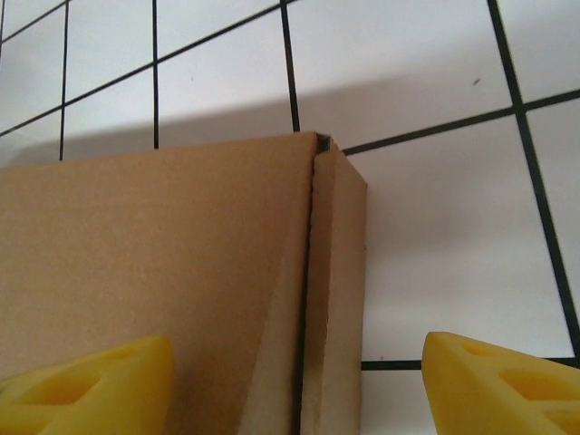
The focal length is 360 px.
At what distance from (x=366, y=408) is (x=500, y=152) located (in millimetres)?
123

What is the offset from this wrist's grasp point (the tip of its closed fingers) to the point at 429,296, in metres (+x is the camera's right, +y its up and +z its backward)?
(0.057, 0.002, -0.058)

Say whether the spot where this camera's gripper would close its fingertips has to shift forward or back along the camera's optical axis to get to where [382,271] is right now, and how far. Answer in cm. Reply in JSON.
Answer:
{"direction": "forward", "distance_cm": 6.8}

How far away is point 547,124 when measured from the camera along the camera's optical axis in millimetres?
142

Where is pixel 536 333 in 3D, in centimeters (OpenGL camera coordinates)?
(9.3, -4.2, -13.4)

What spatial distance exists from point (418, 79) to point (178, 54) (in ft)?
0.526

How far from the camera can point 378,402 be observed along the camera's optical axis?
153 millimetres

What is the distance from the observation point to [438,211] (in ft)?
0.508

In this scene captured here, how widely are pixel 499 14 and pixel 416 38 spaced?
3.5cm

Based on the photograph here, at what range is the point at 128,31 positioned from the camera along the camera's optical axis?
265 millimetres

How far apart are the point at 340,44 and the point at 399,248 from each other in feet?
0.365

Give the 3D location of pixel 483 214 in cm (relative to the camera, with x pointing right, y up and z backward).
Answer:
(8.0, 0.3, -14.7)

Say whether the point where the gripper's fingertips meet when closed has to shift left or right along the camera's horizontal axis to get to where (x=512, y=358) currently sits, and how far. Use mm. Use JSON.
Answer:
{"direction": "right", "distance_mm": 44}

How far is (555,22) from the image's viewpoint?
0.481ft

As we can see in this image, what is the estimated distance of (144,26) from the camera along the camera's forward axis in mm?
258

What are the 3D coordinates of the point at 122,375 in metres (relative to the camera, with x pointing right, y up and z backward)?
(-0.033, -0.030, -0.070)

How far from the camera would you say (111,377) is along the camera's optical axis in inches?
2.71

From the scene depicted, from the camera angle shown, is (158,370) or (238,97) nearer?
(158,370)

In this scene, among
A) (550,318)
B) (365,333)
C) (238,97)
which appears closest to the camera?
(550,318)

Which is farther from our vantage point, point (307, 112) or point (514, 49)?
point (307, 112)

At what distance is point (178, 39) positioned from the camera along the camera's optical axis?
24.1cm

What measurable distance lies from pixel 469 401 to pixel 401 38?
164 mm

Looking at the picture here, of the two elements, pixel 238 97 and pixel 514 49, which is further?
pixel 238 97

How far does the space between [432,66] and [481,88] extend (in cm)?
2.5

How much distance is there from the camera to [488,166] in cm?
14.9

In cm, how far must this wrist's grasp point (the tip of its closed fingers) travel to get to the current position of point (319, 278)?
2.9

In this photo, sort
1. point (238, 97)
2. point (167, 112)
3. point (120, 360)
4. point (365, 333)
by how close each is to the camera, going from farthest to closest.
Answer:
point (167, 112), point (238, 97), point (365, 333), point (120, 360)
